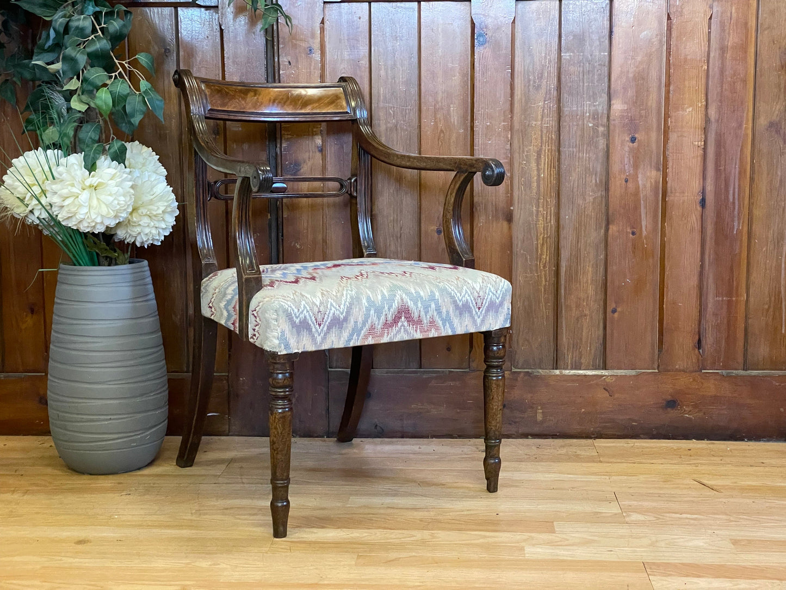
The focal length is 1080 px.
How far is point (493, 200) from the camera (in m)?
2.65
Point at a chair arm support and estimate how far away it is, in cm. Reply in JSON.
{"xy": [245, 253], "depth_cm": 208.6}
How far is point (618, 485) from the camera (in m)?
2.36
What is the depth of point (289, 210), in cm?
265.8
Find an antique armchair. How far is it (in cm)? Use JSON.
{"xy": [328, 284], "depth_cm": 209.1}
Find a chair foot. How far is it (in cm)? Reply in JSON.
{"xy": [280, 436], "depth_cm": 206.9}
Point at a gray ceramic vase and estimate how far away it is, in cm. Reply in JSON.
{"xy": [107, 370], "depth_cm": 237.9}
